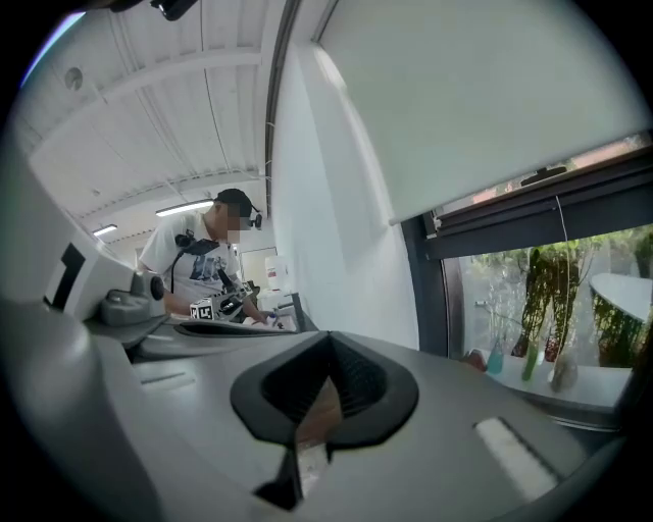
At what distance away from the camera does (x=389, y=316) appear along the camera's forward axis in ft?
1.327

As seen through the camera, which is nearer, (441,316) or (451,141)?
(451,141)

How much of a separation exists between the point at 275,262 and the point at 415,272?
166.1cm

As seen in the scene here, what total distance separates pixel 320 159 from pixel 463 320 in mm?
760

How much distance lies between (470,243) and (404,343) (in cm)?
34.3

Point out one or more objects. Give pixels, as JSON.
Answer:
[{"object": "blind", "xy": [480, 93]}]

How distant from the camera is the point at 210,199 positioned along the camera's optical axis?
2.431 m

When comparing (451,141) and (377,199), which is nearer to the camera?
(451,141)

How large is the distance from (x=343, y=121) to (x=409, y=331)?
73.7cm

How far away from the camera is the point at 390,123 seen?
336 millimetres

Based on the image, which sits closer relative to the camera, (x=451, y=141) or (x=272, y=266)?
(x=451, y=141)

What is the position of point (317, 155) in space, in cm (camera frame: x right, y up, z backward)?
(-3.0, 31.0, -41.1)

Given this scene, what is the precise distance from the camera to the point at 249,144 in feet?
5.707

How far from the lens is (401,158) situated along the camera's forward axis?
1.130 feet

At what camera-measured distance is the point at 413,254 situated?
0.426m

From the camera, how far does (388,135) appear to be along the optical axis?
1.173 ft

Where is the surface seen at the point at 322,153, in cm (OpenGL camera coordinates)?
(-1.4, 30.1, -38.9)

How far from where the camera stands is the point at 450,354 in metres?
0.442
